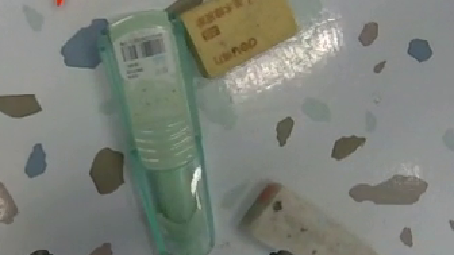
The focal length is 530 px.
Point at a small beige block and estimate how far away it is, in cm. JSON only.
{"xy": [249, 19], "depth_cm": 16.4}
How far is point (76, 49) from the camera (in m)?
0.17
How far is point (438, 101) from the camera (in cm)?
19.4
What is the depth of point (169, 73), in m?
0.17
